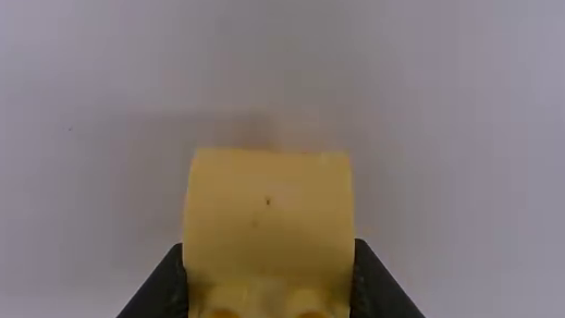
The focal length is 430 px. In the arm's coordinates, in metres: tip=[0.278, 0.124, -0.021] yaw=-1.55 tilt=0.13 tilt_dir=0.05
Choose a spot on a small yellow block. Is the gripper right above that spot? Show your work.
Small yellow block: at (268, 213)
Going straight down, the gripper lands at: (271, 266)
Offset right in the picture ≈ 0.000 m
Offset up in the picture ≈ 0.020 m
Picture right, in the arm's axes = (cos(yaw), sin(yaw)) = (cos(-1.55), sin(-1.55)) = (0.021, -1.000)
Picture up, in the arm's axes = (-sin(yaw), cos(yaw)) = (1.000, 0.021)
Move = offset right × picture right + offset up × picture up = 0.000 × (0.021, -1.000) + 0.020 × (1.000, 0.021) = (0.020, 0.000) m
Target = tip + move = (0.278, 0.124) + (0.020, 0.000) = (0.298, 0.124) m
Length of the move = √(0.020² + 0.000²) = 0.02000 m
Lined up (within 0.02 m)? 0.02000 ≥ 0.02, so no
